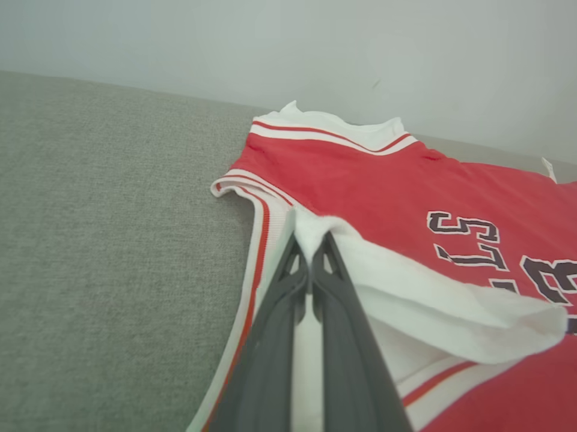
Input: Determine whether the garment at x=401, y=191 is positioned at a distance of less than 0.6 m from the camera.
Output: Yes
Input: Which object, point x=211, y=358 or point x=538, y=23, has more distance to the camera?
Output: That would be point x=538, y=23.
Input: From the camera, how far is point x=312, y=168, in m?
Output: 0.231 m from the camera.
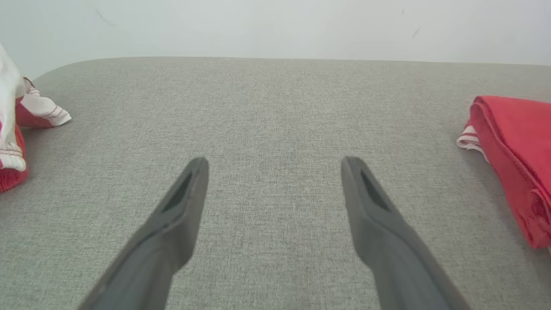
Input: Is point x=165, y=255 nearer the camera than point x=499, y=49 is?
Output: Yes
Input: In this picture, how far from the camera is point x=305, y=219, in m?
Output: Maybe 0.219 m.
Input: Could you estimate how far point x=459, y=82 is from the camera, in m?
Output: About 0.387 m.
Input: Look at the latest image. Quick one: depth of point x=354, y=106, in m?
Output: 0.329 m, roughly.
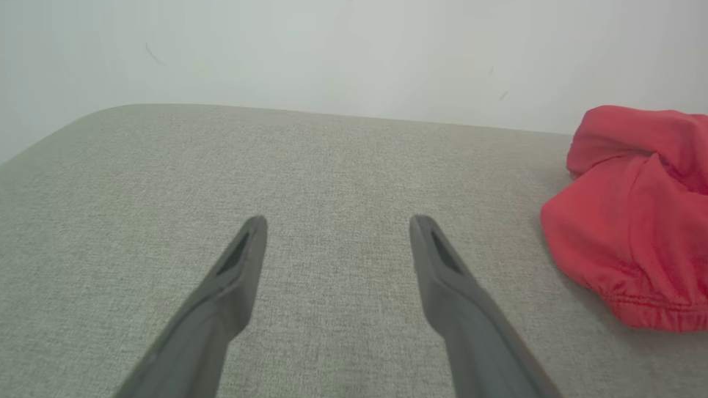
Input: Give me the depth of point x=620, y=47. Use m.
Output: 0.572 m.
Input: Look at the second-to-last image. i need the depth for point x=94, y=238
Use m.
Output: Its depth is about 0.208 m.
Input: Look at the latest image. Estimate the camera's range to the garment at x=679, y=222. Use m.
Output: 0.193 m or so.
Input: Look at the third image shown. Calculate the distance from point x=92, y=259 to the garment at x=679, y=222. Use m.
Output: roughly 0.343 m
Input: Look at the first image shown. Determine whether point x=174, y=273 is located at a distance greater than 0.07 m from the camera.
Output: Yes
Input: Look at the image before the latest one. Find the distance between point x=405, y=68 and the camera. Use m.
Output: 0.427 m from the camera.
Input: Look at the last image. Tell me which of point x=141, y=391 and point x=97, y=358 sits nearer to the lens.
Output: Point x=141, y=391, by the look of it.
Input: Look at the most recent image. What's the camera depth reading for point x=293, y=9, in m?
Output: I'd say 0.542 m.
